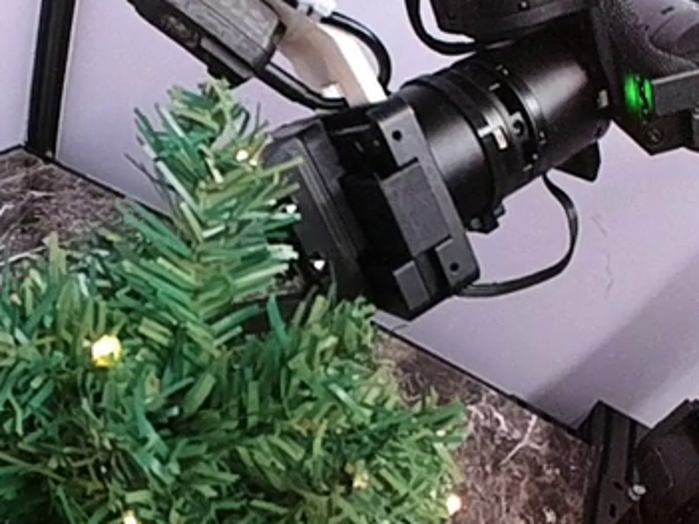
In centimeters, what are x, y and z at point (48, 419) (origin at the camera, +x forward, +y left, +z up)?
(14.2, 6.8, -3.5)

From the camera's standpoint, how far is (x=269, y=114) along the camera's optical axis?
26.77 inches

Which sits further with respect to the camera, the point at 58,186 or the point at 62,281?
the point at 58,186

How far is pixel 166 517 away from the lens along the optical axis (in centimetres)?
13.1

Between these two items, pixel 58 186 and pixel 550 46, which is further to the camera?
pixel 58 186

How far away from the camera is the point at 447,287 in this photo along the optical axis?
214 millimetres

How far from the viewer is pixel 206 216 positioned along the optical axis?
171mm

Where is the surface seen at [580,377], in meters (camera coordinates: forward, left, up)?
(0.674, -0.241, -0.113)

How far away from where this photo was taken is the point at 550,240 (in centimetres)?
63.8

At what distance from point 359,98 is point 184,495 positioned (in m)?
0.14

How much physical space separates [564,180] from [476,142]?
1.337ft

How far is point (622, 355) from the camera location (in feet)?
2.13

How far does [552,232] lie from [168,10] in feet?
1.64

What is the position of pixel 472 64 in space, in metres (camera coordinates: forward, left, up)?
(0.253, -0.048, 0.075)

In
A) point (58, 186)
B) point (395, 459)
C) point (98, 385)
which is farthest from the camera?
point (58, 186)

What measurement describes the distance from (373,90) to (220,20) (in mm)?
55

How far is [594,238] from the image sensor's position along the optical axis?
2.037 ft

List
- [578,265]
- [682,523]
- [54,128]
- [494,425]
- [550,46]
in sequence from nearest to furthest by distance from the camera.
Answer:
1. [550,46]
2. [682,523]
3. [494,425]
4. [578,265]
5. [54,128]

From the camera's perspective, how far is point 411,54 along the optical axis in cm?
62.2

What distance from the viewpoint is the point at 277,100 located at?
2.185 feet

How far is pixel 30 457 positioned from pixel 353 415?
83 mm

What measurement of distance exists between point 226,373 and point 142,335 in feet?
0.08

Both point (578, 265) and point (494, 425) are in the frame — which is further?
point (578, 265)
